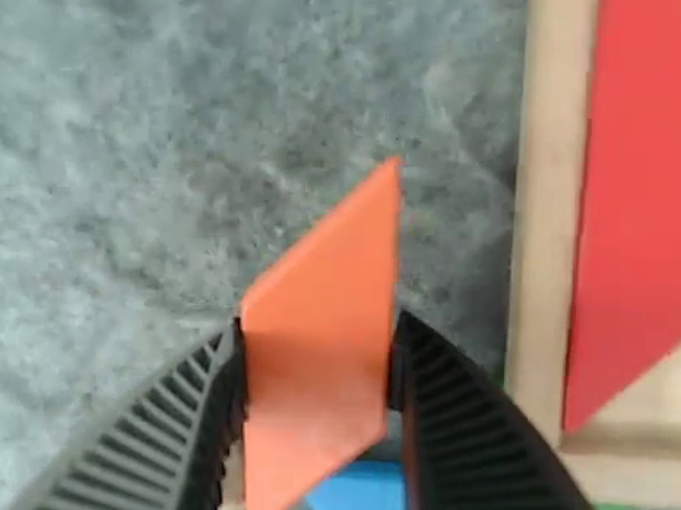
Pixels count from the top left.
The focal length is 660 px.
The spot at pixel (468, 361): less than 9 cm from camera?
No.
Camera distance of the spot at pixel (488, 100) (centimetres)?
13.8 cm.
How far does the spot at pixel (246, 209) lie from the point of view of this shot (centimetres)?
14.4 cm.
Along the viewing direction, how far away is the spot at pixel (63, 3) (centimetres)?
13.5 cm.
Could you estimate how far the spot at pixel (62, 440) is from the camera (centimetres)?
15.6 cm.
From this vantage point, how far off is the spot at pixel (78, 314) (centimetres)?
15.0 cm.
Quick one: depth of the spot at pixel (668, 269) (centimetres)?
13.2 cm.
